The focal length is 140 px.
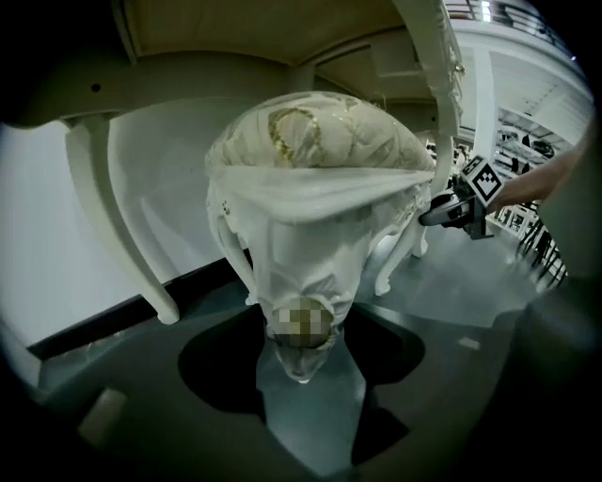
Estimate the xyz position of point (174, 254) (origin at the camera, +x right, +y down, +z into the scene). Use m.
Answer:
(-0.354, 0.039, 0.311)

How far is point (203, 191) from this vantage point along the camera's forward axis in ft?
0.984

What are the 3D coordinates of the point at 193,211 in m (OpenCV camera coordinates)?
(-0.278, -0.074, 0.304)

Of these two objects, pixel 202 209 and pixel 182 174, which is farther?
pixel 202 209

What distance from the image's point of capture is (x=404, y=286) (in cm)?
48.4

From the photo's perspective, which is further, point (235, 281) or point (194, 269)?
point (235, 281)

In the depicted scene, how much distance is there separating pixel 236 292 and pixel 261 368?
26.2 cm

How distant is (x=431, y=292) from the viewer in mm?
445

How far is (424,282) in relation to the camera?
0.487m

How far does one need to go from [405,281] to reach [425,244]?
23.7cm

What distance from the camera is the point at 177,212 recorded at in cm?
27.6

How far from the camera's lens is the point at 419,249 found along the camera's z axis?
0.564m

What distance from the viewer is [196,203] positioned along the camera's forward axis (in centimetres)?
30.0

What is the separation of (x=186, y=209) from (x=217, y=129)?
0.670 ft

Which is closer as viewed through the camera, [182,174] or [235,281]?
[182,174]

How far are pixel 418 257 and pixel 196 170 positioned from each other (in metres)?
0.935

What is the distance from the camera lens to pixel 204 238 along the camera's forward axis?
0.358 metres

